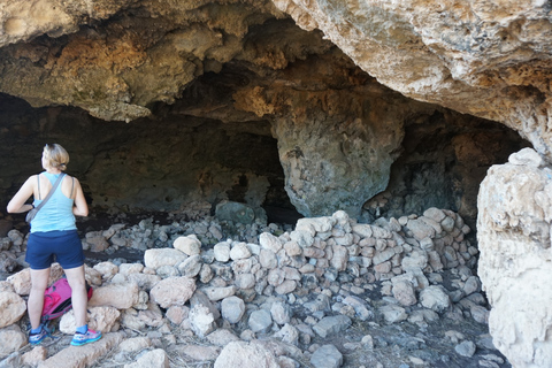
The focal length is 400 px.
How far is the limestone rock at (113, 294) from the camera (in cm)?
254.3
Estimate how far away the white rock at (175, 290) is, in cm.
274.6
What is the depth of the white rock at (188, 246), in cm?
321.9
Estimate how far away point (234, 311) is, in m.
2.83
